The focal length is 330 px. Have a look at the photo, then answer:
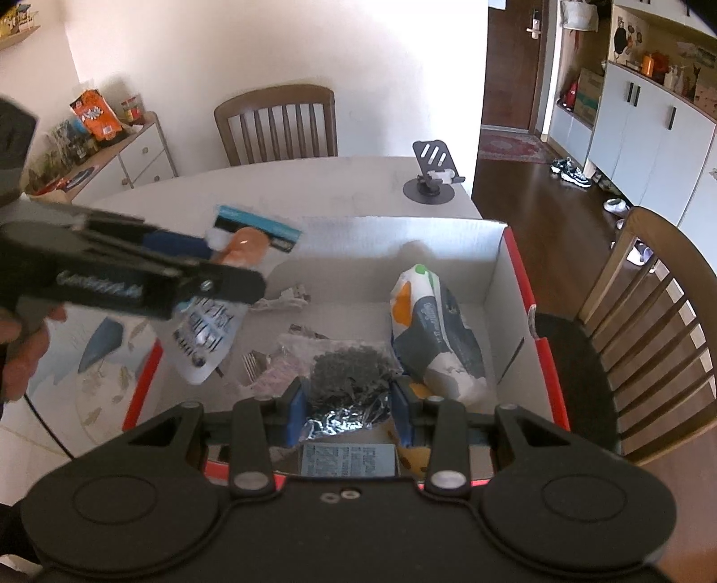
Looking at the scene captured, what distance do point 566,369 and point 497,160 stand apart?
2.042 metres

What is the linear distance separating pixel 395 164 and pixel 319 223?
35.3cm

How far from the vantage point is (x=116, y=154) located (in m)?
0.844

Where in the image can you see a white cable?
(287, 298)

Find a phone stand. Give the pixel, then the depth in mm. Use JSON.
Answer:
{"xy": [433, 175], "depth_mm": 448}

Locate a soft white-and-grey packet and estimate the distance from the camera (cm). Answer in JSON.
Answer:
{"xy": [430, 332], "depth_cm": 23.1}

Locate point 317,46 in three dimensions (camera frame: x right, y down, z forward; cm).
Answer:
(-11.9, -90.9, 90.3)

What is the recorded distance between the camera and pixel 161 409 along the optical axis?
21.2 cm

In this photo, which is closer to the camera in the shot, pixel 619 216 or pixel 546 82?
pixel 619 216

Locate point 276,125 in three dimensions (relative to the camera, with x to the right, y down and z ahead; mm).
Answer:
(-291, -696, 1128)

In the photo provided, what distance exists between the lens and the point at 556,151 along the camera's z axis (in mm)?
2258

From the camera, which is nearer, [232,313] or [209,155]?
[232,313]

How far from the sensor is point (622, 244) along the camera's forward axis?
20.52 inches

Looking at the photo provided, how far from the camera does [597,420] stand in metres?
0.529

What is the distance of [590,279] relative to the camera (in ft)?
4.482

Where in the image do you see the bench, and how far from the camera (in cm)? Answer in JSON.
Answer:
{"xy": [314, 184], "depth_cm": 54.3}

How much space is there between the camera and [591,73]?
4.794ft

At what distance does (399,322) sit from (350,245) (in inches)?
3.45

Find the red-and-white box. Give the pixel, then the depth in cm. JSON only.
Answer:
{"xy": [516, 287], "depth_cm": 24.3}

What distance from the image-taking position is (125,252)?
4.17 inches

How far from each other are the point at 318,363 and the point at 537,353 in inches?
5.95

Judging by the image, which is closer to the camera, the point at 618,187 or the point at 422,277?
the point at 422,277
